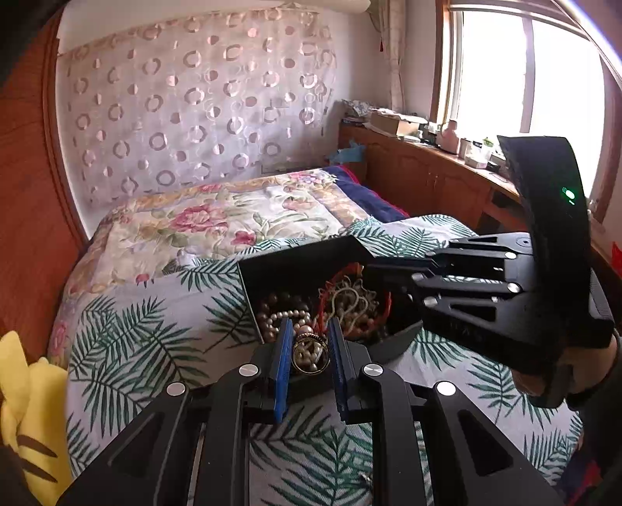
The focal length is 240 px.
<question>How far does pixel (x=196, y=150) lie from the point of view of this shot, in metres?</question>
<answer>1.589 m</answer>
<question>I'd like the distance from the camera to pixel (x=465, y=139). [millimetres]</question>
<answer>1165 mm</answer>
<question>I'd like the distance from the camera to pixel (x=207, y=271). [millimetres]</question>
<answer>287 mm</answer>
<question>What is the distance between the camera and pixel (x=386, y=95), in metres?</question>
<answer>1.652 m</answer>
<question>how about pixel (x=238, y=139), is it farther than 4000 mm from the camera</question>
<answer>nope</answer>
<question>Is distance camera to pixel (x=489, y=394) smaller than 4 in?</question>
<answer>nope</answer>
